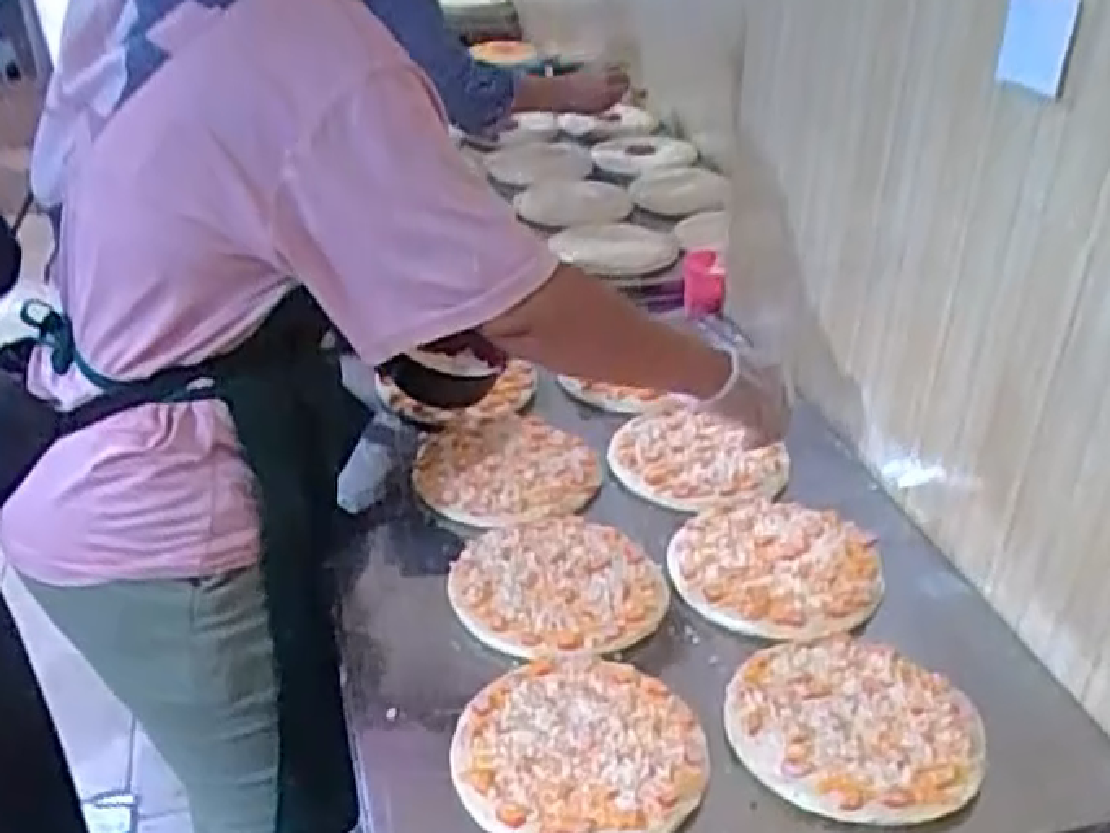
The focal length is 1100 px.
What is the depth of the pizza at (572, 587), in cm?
104.6
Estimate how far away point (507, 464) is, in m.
1.200
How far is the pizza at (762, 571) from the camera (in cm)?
107.5
